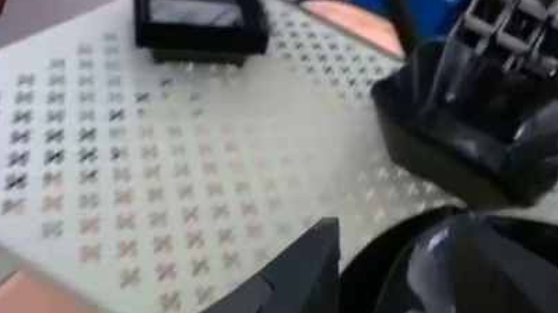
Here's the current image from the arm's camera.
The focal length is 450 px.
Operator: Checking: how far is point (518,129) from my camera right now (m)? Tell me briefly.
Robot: From where the picture was taken, point (518,129) is about 0.214 meters away.
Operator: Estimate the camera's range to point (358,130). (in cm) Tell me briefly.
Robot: Point (358,130) appears at a camera distance of 23.2 centimeters.
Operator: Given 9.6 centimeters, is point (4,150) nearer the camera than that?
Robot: nope
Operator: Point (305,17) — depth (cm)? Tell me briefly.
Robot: The range from the camera to point (305,17) is 29.9 centimeters.
